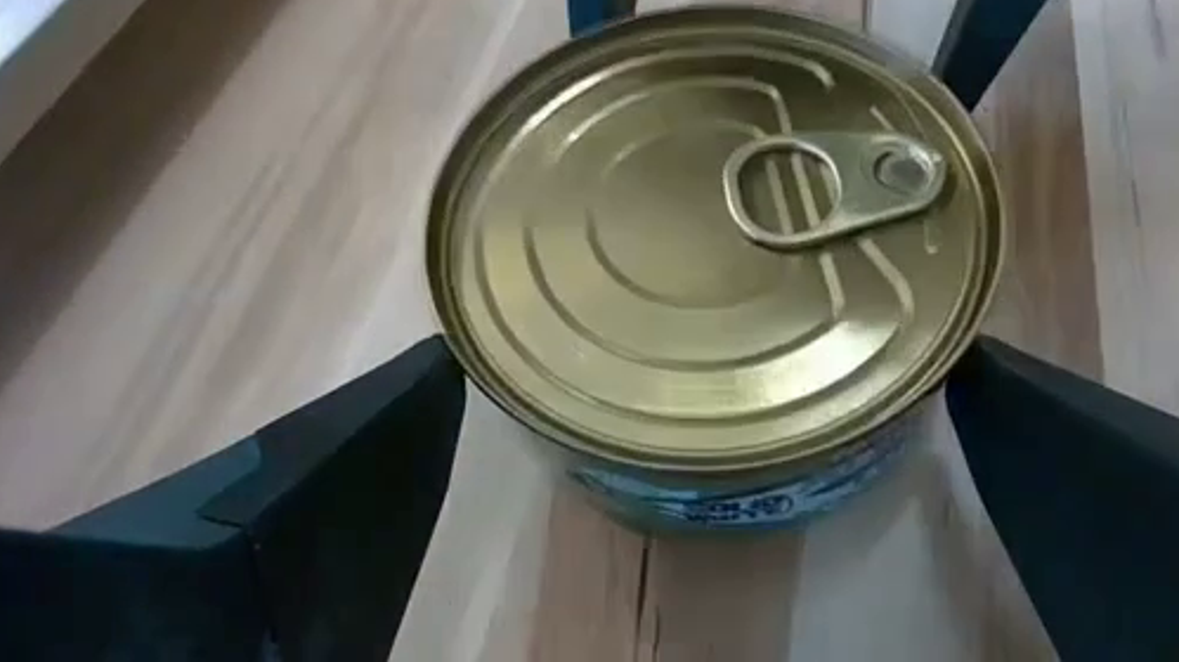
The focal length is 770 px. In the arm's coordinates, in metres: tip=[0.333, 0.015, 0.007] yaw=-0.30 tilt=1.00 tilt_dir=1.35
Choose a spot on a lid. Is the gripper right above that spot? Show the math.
Lid: pixel (717, 225)
Where the gripper would land: (716, 376)
Error right in the picture ≈ 0.002 m
Error up in the picture ≈ 0.009 m
Picture right, in the arm's axes = (cos(yaw), sin(yaw)) = (cos(-0.30), sin(-0.30)) = (0.955, -0.296)
Picture up, in the arm's axes = (-sin(yaw), cos(yaw)) = (0.296, 0.955)
Move = error right × picture right + error up × picture up = 0.002 × (0.955, -0.296) + 0.009 × (0.296, 0.955) = (0.005, 0.008) m
Target = tip + move = (0.333, 0.015) + (0.005, 0.008) = (0.338, 0.023) m
Length of the move = √(0.005² + 0.008²) = 0.009 m
Lined up (within 0.02 m)? 0.009 < 0.02, so yes
